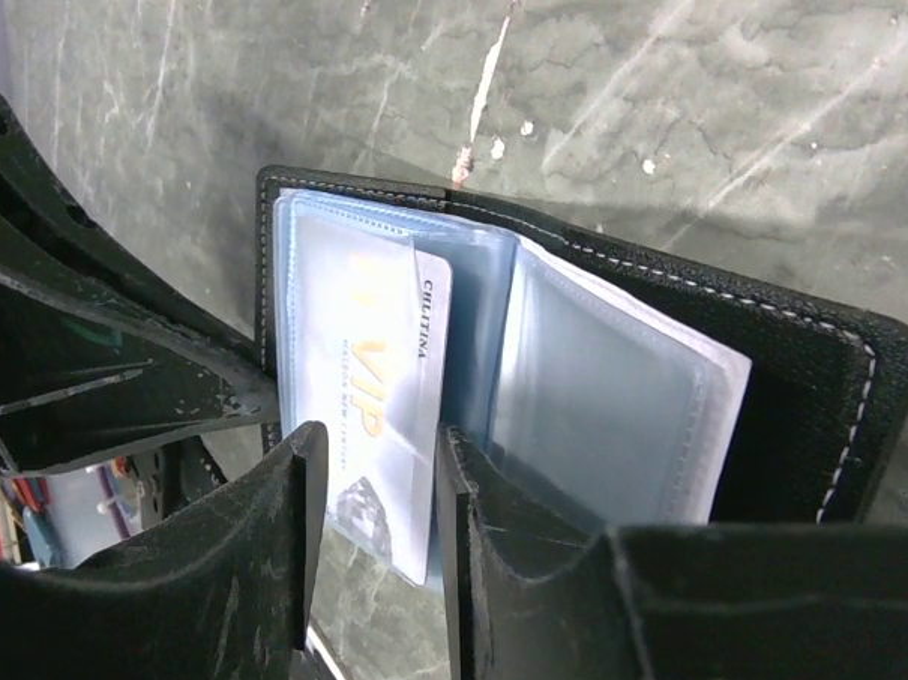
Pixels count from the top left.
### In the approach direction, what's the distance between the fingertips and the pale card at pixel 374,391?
16 mm

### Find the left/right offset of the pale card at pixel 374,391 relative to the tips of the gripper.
Left by 2 mm

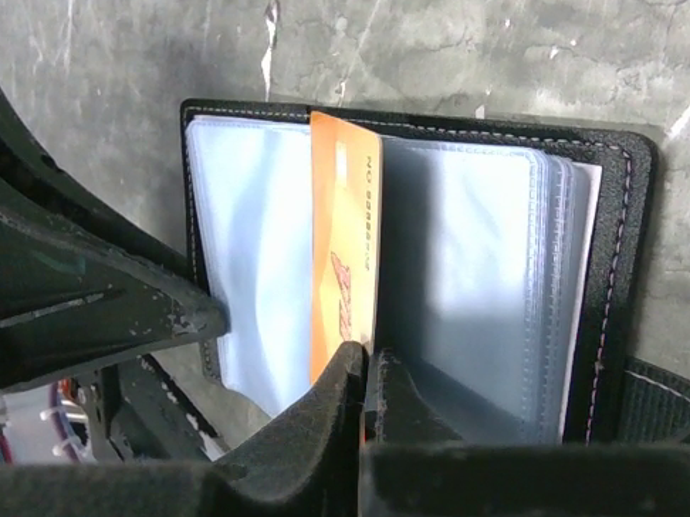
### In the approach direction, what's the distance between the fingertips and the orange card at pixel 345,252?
24 mm

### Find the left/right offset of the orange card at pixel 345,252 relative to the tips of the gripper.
Left by 7 mm

